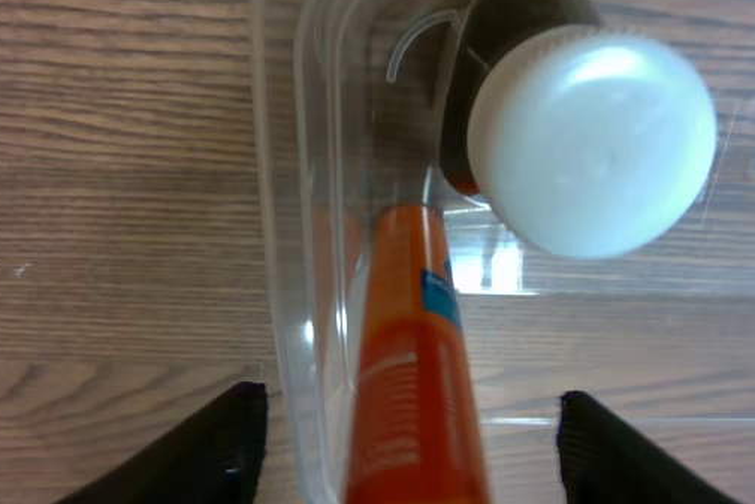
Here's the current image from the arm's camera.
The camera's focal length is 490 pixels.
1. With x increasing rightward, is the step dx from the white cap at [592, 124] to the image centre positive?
No.
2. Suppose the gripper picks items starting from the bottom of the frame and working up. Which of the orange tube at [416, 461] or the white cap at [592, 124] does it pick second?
The white cap.
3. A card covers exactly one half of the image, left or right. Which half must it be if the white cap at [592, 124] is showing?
Left.
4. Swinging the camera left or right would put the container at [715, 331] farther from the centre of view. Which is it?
Left.
